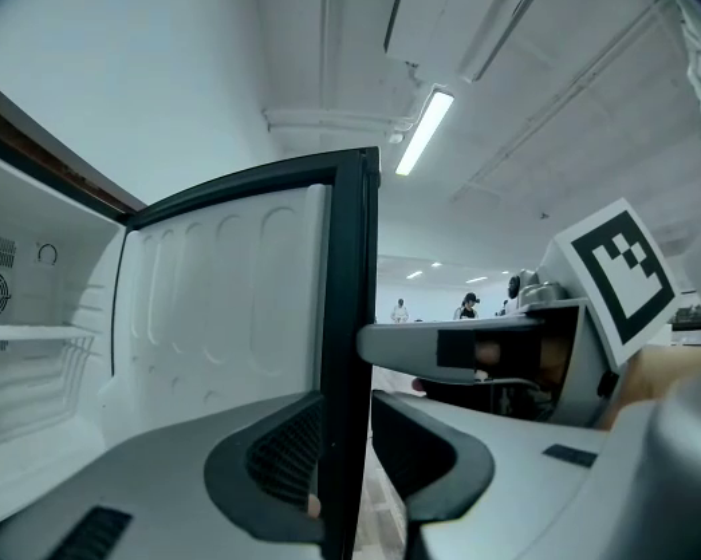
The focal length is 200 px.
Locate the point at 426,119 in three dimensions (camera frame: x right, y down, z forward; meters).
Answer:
(0.694, -1.459, 1.526)

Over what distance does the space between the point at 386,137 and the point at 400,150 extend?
0.448m

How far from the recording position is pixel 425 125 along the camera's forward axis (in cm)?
159.6

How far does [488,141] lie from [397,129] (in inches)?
54.78

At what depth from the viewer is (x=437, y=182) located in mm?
2973

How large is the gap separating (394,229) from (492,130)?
201.4cm

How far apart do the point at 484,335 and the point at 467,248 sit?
4.052 m

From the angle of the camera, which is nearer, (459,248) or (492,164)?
(492,164)

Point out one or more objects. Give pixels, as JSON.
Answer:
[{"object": "black strip", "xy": [349, 347]}]

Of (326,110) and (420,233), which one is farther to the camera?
(420,233)

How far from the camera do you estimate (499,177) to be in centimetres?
260.8

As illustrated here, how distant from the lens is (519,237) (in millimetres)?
3501

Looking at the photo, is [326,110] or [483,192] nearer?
[326,110]

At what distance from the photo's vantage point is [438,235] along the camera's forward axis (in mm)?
3427

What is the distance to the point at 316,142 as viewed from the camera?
2.166 metres

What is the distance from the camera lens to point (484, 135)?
195.1 centimetres

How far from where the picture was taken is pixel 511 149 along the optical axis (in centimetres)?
202.8

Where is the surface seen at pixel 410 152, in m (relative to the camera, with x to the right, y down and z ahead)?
(0.666, -1.417, 2.006)
